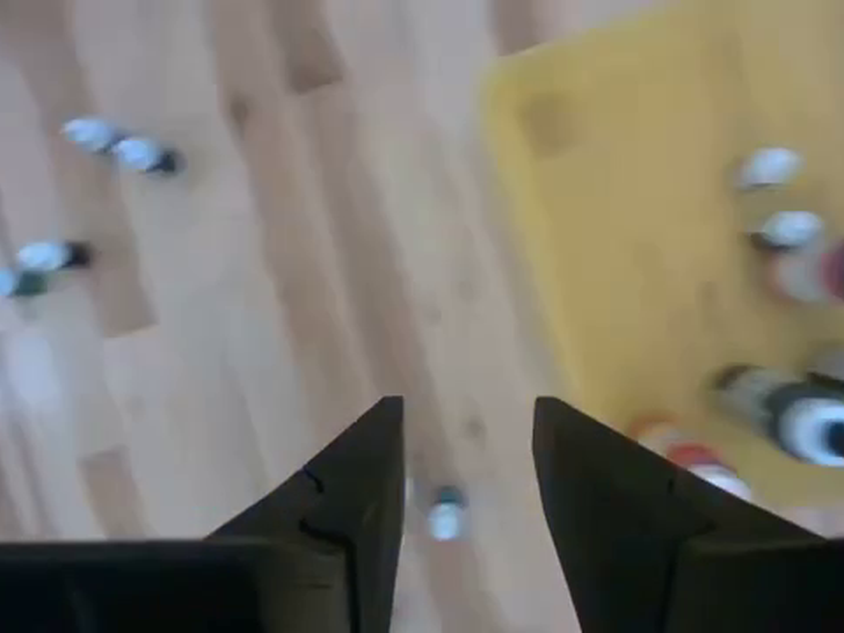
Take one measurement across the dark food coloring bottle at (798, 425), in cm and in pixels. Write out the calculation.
Physical size ≈ 3.2 cm
Opposite edges: (786, 450), (817, 387)
Size in pixels = √((817 − 786)² + (450 − 387)²) = 70 px
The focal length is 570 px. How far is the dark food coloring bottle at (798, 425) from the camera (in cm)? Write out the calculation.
Distance from the camera = focal length × physical size ÷ size in pixels = 570 × 3.2 ÷ 70 = 26.1 cm
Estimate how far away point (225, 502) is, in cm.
38.7
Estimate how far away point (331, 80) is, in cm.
35.8
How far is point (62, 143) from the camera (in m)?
0.386
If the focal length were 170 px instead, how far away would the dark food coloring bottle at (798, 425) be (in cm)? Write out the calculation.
Distance from the camera = focal length × physical size ÷ size in pixels = 170 × 3.2 ÷ 70 = 7.8 cm
